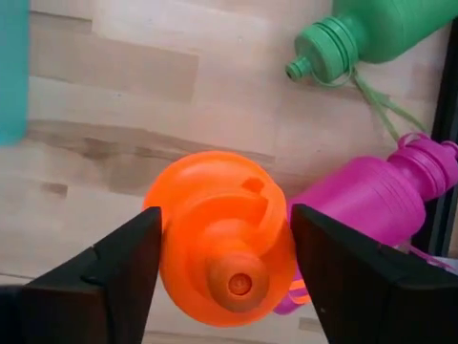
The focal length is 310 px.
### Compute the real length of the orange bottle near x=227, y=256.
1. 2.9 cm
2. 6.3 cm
2

